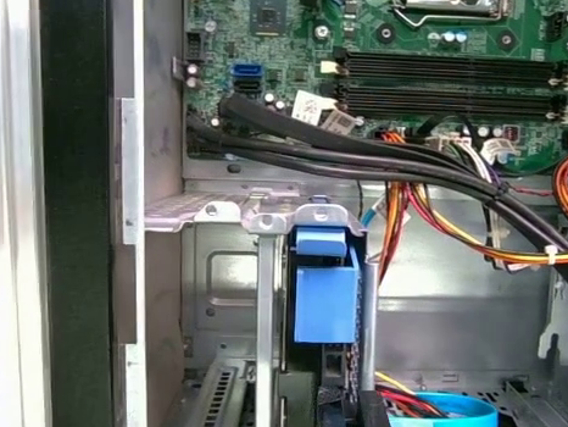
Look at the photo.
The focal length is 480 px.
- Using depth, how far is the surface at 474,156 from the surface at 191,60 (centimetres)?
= 17.3
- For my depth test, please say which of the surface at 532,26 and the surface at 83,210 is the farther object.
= surface at 532,26
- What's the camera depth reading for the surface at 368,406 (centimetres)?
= 14.4
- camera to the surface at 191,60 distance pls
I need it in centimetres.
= 28.9
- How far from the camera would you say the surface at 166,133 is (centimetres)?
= 27.2
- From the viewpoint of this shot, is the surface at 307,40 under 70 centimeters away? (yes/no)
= yes
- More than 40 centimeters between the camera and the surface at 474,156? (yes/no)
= no
